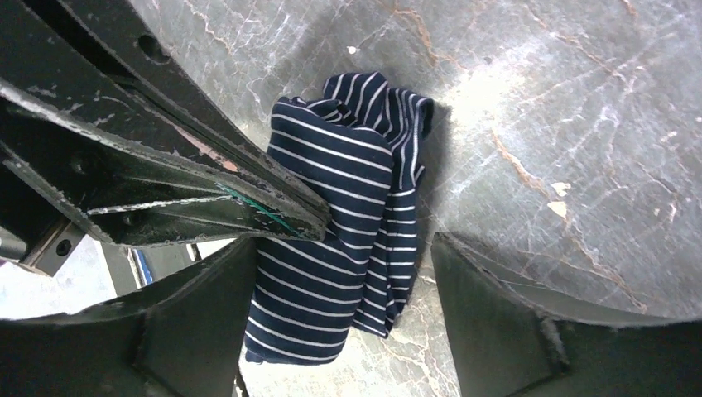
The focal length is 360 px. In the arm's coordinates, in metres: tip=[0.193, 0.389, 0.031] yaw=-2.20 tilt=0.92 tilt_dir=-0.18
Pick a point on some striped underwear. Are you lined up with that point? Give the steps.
Striped underwear: pixel (339, 165)
Going straight down, the gripper lands at: (371, 231)
Error right in the image ≈ 0.006 m (measured in the arm's xy plane; from this camera angle, the point appears left of the landing spot)
Error up in the image ≈ 0.031 m
Image right, in the arm's axes = (cos(yaw), sin(yaw)) = (cos(-2.20), sin(-2.20)) = (-0.589, -0.808)
Image up, in the arm's axes = (-sin(yaw), cos(yaw)) = (0.808, -0.589)
Move = error right × image right + error up × image up = 0.006 × (-0.589, -0.808) + 0.031 × (0.808, -0.589) = (0.022, -0.023) m
Goal = tip + move = (0.193, 0.389) + (0.022, -0.023) = (0.215, 0.366) m
Distance to move = √(0.022² + (-0.023)²) = 0.032 m
Lined up (within 0.02 m)? 0.032 ≥ 0.02, so no
